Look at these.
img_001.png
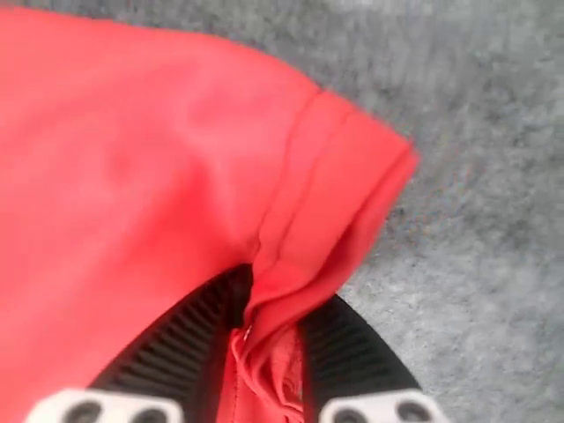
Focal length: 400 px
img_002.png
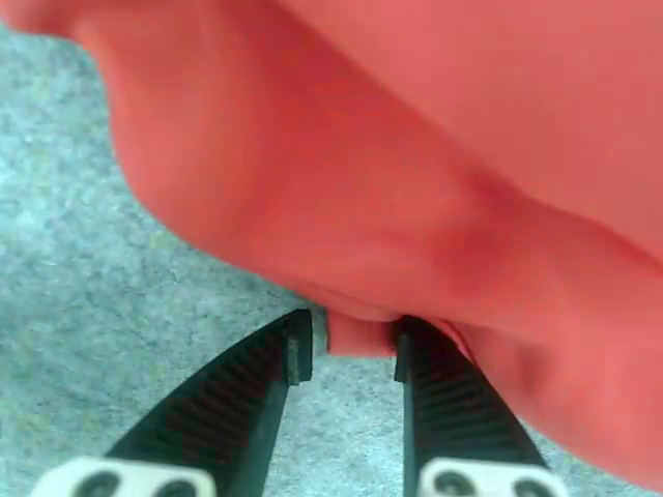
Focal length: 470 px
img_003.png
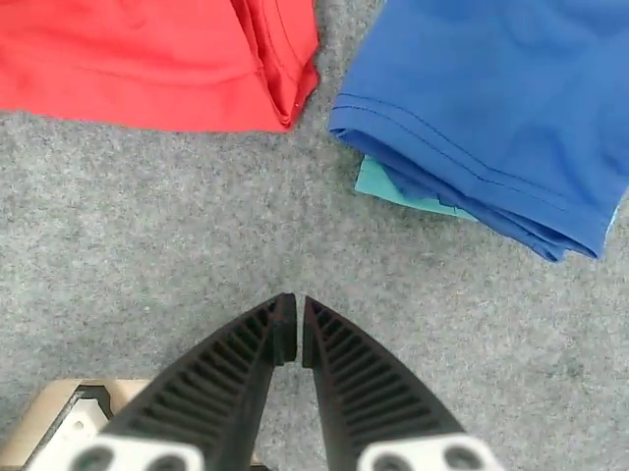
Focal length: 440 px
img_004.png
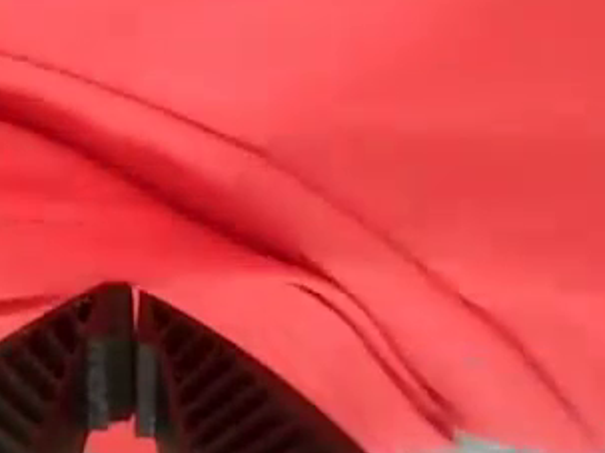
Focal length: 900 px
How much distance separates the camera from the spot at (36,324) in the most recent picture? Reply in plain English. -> I'd say 0.119 metres.
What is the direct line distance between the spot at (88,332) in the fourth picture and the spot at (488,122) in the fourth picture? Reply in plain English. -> About 0.064 metres, straight-line.
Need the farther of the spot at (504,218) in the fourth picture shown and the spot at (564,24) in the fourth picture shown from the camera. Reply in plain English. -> I think the spot at (504,218) in the fourth picture shown.
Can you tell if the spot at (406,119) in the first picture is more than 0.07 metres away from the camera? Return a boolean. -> True
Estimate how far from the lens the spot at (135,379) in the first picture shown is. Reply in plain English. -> About 0.082 metres.
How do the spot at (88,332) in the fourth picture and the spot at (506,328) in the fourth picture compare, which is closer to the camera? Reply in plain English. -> The spot at (88,332) in the fourth picture sits closer.
